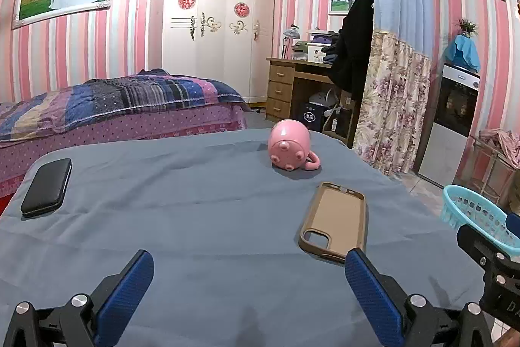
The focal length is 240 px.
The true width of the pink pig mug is 7.8 cm.
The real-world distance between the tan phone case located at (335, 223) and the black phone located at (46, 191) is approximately 43.5 cm.
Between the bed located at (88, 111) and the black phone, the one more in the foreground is the black phone.
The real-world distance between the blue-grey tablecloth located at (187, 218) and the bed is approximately 101.5 cm.
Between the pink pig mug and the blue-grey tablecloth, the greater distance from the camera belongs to the pink pig mug.
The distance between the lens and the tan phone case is 28.2 cm.
